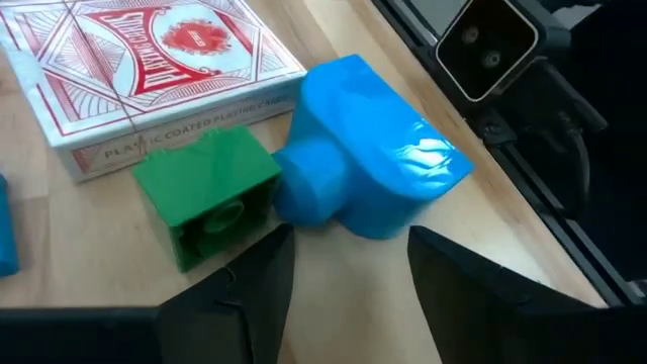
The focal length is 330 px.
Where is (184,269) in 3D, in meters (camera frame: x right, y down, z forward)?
(-0.041, 0.025, 0.096)

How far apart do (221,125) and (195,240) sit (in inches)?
1.95

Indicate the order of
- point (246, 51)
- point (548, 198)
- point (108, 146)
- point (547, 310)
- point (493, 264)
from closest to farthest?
point (547, 310) < point (493, 264) < point (108, 146) < point (246, 51) < point (548, 198)

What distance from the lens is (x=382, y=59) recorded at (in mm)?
191

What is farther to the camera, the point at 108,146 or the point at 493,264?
the point at 108,146

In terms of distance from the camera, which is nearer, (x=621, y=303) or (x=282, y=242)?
(x=282, y=242)

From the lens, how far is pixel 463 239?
137mm

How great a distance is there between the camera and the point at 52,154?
4.13 inches

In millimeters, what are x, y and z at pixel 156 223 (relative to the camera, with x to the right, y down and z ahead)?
(-54, 12, 103)

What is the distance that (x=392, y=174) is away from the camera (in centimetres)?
10.2

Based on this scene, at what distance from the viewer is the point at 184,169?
0.08 meters

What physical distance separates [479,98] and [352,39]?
0.261 ft

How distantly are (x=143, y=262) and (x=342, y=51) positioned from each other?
0.479ft

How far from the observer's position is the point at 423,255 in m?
0.09

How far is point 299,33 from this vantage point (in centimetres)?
18.0

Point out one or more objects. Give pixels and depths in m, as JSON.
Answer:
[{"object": "red-and-white card pack", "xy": [142, 70], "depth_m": 0.109}, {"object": "blue brick", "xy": [379, 173], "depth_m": 0.101}, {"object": "small green brick", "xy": [207, 192], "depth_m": 0.080}]

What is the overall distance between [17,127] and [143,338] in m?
0.11

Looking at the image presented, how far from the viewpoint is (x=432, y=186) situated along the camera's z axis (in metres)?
0.10
